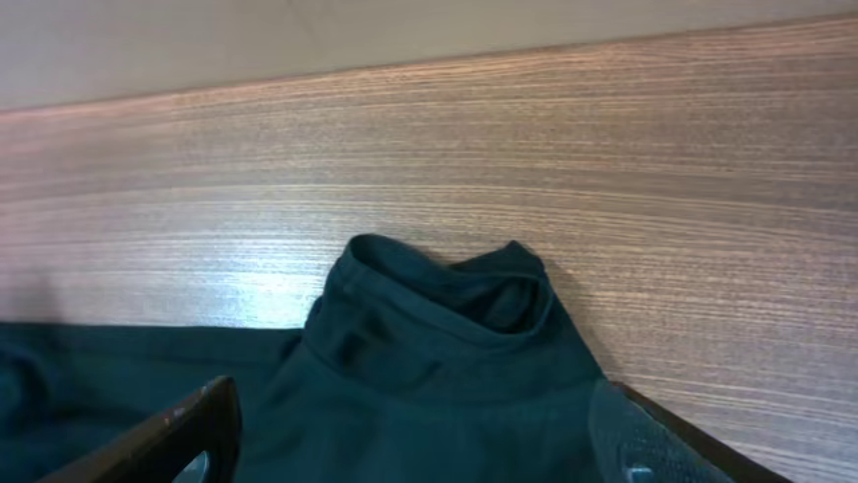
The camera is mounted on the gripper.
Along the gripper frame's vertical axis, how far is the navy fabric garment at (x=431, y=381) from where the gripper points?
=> down: 11.2 cm
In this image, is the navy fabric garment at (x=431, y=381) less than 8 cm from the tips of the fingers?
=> no
